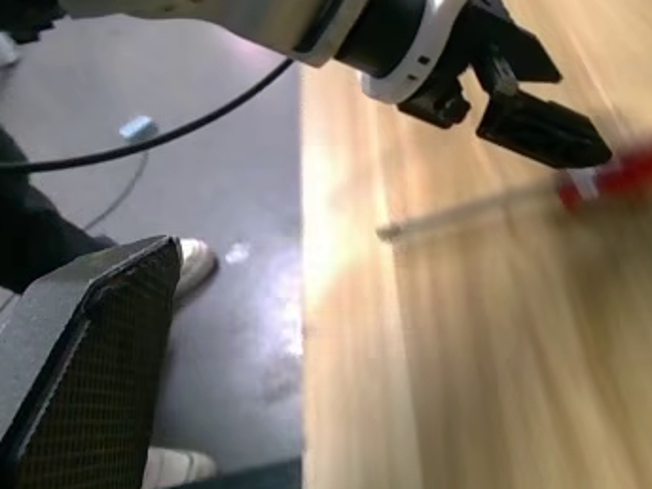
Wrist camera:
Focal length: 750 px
> If I'm looking through this camera, how far away is point <364, 393> in cm? A rough figure will do. Tell me briefly.
About 35 cm from the camera.
> Which would the camera see as farther away: point <520, 459> or point <84, 317>? Tell me briefly.
Farther: point <520, 459>
> Which is the more faraway one, point <116, 353> or point <431, 378>? Answer in a sentence.
I think point <431, 378>.
> Point <84, 271> or point <607, 440>: which one is nearer the camera? Tell me briefly.
Point <84, 271>.
